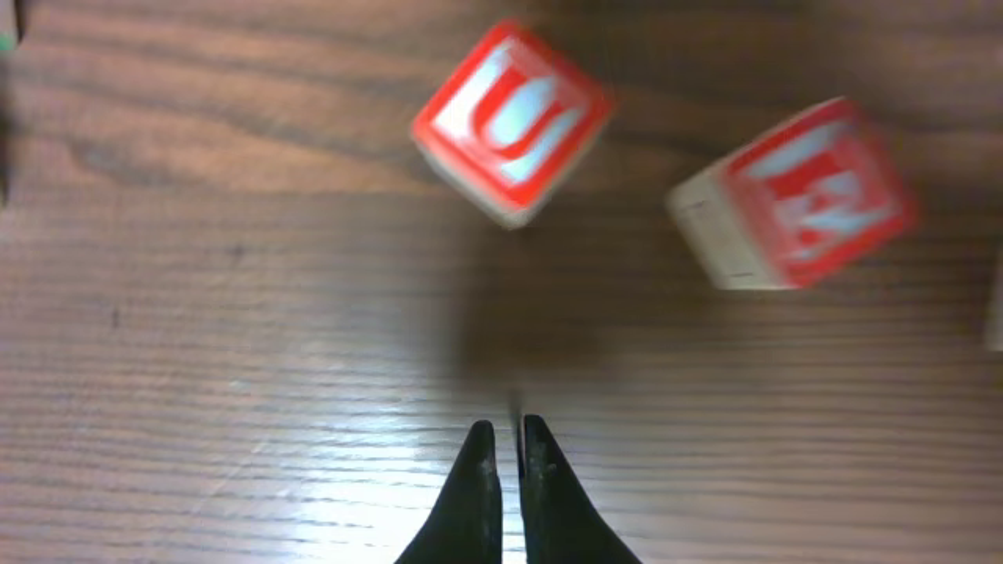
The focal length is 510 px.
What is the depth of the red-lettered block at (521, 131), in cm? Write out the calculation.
Actual size ≈ 3.1 cm
Opposite edges: (453, 76), (569, 170)
Size in the image = √((569 − 453)² + (170 − 76)²) = 149 px
Depth = focal length × actual size ÷ size in the image = 510 × 3.1 ÷ 149 = 10.6 cm
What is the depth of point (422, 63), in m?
0.14
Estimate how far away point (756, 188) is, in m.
0.10
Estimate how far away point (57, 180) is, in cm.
13.8
